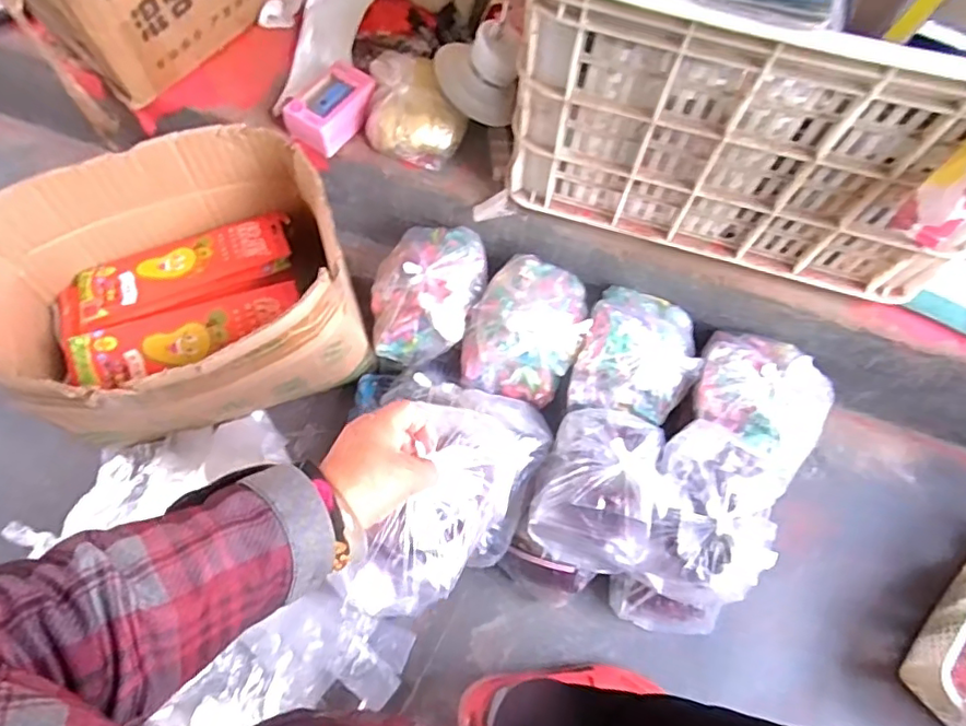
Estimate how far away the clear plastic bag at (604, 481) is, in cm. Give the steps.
Edge pixels: (615, 410), (580, 570)
True span ~ 17.1 cm
Apparent span = sqrt((615 - 580)**2 + (570 - 410)**2) = 164 px
Focal length ~ 610 px
Distance from the camera = focal length * true span / apparent span = 610 * 17.1 / 164 = 63.6 cm
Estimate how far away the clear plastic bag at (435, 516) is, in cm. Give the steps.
Edge pixels: (484, 414), (380, 617)
True span ~ 18.6 cm
Apparent span = sqrt((484 - 380)**2 + (617 - 414)**2) = 228 px
Distance from the camera = focal length * true span / apparent span = 610 * 18.6 / 228 = 49.8 cm
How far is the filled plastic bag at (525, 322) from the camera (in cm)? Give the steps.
Edge pixels: (554, 265), (493, 393)
True span ~ 17.5 cm
Apparent span = sqrt((554 - 493)**2 + (393 - 265)**2) = 142 px
Distance from the camera = focal length * true span / apparent span = 610 * 17.5 / 142 = 75.2 cm
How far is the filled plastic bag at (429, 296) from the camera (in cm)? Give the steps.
Edge pixels: (412, 226), (412, 366)
True span ~ 17.8 cm
Apparent span = 366 - 226 = 140 px
Distance from the camera = focal length * true span / apparent span = 610 * 17.8 / 140 = 77.6 cm
